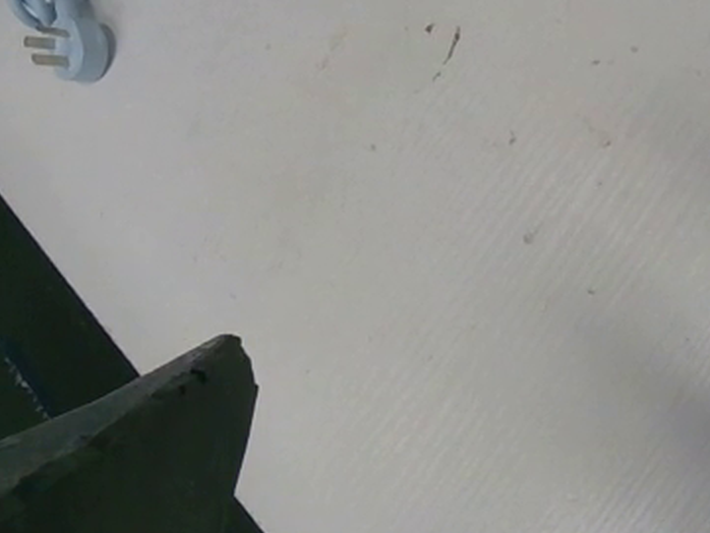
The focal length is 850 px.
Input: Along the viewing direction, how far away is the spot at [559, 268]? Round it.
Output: ~33 cm.
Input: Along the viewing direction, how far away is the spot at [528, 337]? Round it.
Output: ~34 cm.
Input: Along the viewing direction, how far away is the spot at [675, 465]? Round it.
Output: ~29 cm.
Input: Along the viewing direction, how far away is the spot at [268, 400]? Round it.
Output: ~41 cm.
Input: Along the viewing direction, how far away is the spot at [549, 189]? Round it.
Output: ~34 cm.
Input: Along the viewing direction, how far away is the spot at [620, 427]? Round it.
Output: ~31 cm.
